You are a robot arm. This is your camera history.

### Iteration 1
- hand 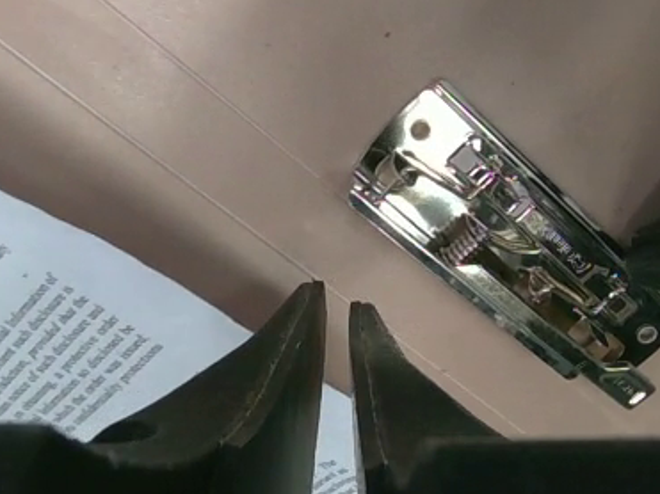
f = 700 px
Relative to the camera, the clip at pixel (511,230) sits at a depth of 6.7 inches.
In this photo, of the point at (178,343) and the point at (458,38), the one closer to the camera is the point at (458,38).
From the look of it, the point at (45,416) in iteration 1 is 7.6 inches from the camera.

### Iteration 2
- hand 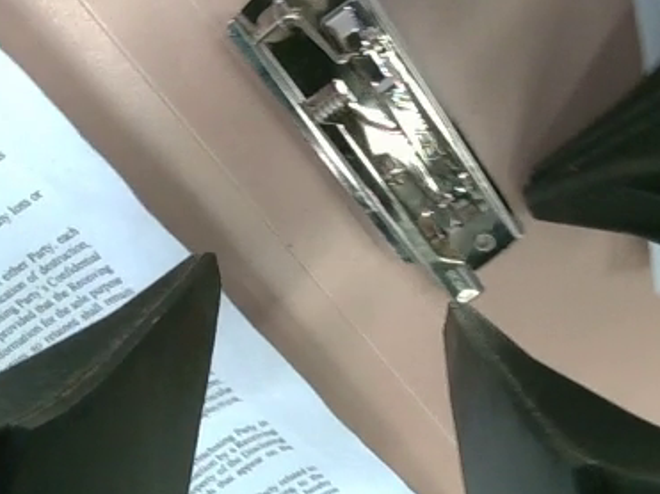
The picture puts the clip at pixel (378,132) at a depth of 7.2 inches.
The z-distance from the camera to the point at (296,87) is 6.9 inches.

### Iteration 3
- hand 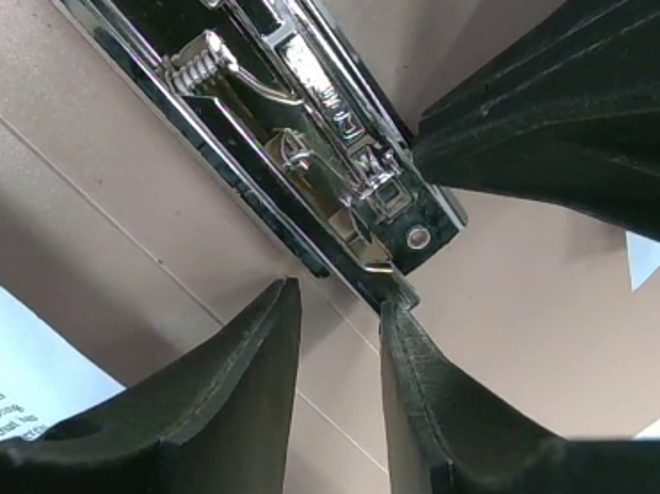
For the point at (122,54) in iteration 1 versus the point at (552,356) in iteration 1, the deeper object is the point at (552,356) in iteration 1.
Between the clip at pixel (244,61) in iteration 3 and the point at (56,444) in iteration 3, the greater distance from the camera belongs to the clip at pixel (244,61) in iteration 3.
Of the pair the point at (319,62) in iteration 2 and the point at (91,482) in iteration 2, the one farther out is the point at (319,62) in iteration 2.
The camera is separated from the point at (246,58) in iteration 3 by 5.0 inches.
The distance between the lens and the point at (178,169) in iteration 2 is 7.3 inches.
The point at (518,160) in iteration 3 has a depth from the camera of 4.7 inches.
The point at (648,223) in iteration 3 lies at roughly 4.8 inches from the camera.
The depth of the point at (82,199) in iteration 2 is 7.3 inches.
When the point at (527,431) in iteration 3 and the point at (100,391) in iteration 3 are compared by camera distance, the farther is the point at (100,391) in iteration 3.
